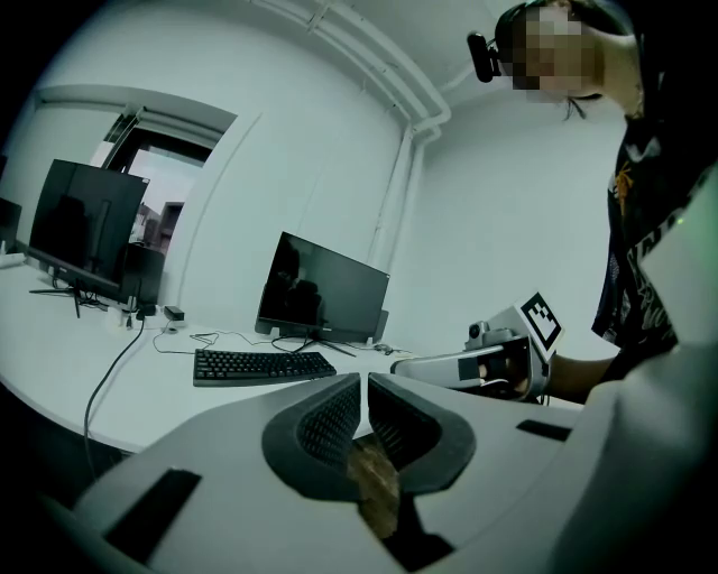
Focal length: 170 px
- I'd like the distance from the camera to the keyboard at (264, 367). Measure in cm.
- 43.2 cm
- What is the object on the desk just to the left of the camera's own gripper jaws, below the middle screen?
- A black computer keyboard.
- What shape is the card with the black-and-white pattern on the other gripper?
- It is a flat square, tilted so that it looks like a diamond.
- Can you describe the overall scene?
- A wide-angle view shows a white desk against a pale wall, with dark monitors, a keyboard and some cables on it. A person in dark patterned clothing stands on the right with a gripper device at their hand, and pipes run along the wall and ceiling. The camera's own black gripper jaws are in the foreground.
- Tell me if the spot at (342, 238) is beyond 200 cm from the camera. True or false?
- false
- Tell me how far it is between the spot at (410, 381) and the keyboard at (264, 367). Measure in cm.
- 49.8 cm
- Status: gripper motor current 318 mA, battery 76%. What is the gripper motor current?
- 318 mA
